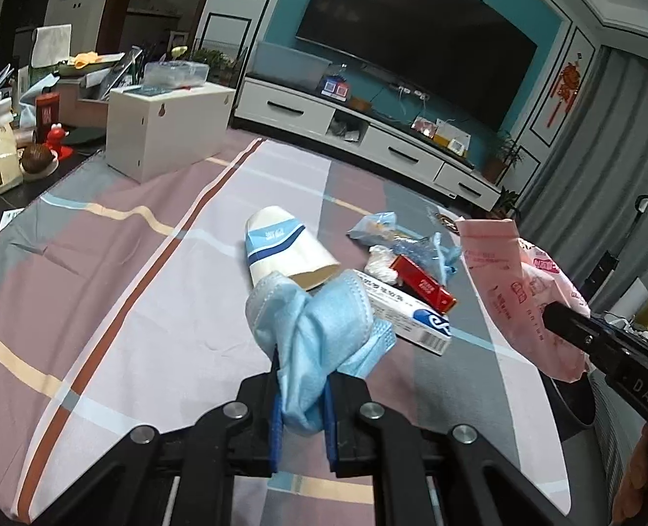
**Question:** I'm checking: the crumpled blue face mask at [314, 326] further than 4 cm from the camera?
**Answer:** Yes

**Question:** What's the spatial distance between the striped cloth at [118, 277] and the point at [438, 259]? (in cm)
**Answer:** 36.7 cm

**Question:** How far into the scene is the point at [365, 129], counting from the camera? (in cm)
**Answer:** 184.6 cm

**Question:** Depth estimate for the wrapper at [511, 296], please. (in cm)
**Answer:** 16.2 cm

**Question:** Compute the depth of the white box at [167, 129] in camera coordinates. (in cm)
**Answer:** 32.7 cm

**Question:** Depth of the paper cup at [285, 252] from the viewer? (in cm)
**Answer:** 29.0 cm

